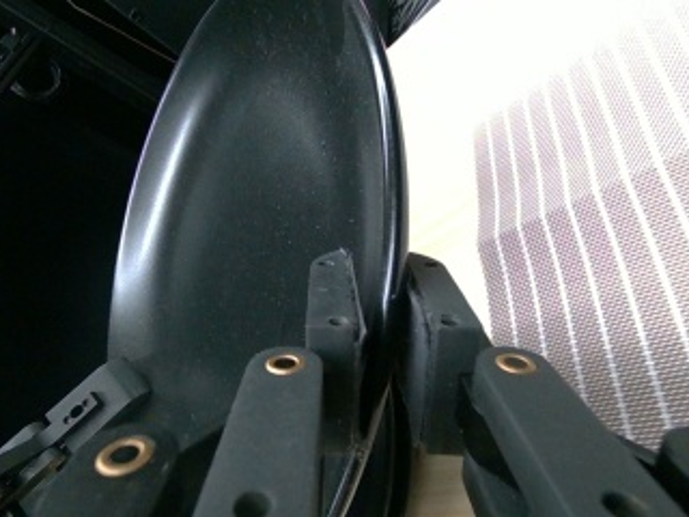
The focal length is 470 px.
(1) How far back from the lens is the surface at (423,250) in m? Tell me briefly.
Solution: Approximately 0.297 metres.
(2) Distance of the surface at (156,179) from the lens in m? Tell me briefly.
Solution: Estimated at 0.247 metres.
(3) How far off is the surface at (461,373) from whoever took this picture in m? Tell me briefly.
Solution: Depth: 0.075 metres.
(4) Does the surface at (647,416) fall at a range of less than 0.086 metres from the camera? Write 1 for yes and 0 for no.
Solution: 0
(5) I need to know: is the surface at (354,145) over 0.06 metres from the camera? Write 1 for yes and 0 for no.
Solution: 1
